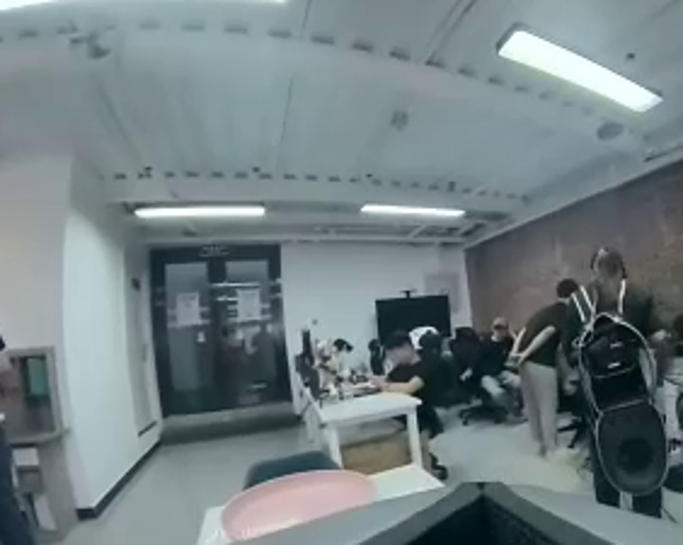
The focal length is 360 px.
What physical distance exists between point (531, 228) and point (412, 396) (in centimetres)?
319.3

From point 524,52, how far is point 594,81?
20.54 inches

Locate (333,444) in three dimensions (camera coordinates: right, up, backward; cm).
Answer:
(-9.1, -99.7, -207.2)

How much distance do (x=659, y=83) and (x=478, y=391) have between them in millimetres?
3709

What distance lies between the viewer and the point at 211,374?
5.40 meters

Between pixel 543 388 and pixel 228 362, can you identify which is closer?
pixel 543 388

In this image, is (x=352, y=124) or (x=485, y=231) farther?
(x=485, y=231)

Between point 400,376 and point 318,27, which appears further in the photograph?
point 400,376

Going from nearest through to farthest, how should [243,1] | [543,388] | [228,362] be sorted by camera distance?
[243,1], [543,388], [228,362]

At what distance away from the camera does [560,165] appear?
3697 mm

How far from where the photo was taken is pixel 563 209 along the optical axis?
389.7cm

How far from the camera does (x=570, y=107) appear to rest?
2.54 metres

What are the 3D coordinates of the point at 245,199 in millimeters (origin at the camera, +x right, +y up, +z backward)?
(-1022, 762, -4048)

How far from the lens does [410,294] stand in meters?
5.79

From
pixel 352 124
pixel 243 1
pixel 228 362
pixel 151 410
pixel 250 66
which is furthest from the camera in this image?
pixel 228 362

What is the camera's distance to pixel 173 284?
5.47 m

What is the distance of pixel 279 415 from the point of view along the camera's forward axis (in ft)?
18.13

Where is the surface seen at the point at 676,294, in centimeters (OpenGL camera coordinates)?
(296.0, -14.5, -236.6)

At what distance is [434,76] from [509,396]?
3.30 m

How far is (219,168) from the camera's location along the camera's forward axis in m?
3.79

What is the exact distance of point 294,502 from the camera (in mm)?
606

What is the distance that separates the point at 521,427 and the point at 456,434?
735 mm

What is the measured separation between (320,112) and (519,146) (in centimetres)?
198.0
